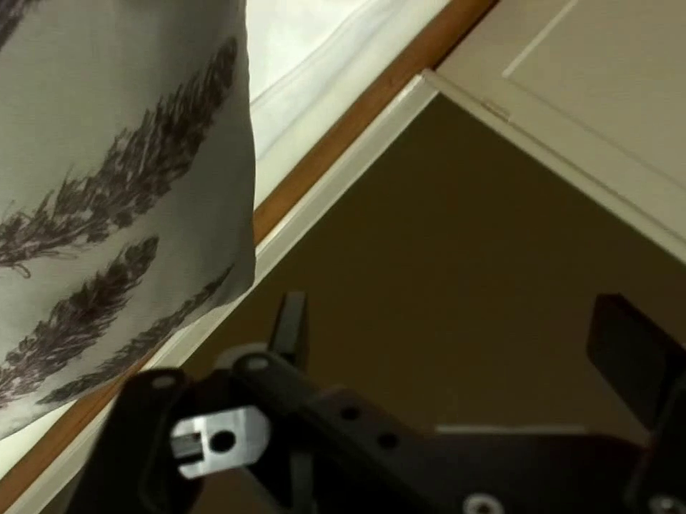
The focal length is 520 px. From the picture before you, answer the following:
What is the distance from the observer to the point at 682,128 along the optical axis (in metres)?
1.510

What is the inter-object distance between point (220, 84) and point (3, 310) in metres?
0.175

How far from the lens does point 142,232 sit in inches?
12.82

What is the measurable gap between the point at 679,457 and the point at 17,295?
1.013 ft

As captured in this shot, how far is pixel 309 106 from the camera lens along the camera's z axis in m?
0.472

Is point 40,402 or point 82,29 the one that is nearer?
point 82,29

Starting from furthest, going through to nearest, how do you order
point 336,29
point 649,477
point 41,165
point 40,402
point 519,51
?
point 519,51, point 336,29, point 40,402, point 41,165, point 649,477

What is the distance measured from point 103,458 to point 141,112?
220 millimetres

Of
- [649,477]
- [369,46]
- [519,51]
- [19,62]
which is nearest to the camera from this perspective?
[649,477]

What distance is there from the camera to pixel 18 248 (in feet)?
0.874

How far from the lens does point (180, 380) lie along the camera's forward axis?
0.109 metres

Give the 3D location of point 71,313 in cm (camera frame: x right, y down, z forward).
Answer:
(-16.9, 3.5, 32.6)

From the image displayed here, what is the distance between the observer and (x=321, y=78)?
1.463 ft

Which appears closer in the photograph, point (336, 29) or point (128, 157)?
point (128, 157)

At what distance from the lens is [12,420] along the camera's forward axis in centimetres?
35.7

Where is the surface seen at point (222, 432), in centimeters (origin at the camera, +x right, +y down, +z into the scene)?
(-2.6, 3.8, 11.4)

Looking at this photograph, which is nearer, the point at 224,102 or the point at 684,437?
the point at 684,437

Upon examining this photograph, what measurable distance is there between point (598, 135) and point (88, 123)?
5.350ft

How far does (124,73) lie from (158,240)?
0.124 metres

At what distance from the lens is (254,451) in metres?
0.117

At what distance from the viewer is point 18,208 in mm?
251

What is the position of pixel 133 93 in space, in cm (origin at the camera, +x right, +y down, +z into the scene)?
(-10.2, -8.0, 25.7)

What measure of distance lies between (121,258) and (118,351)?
103 mm
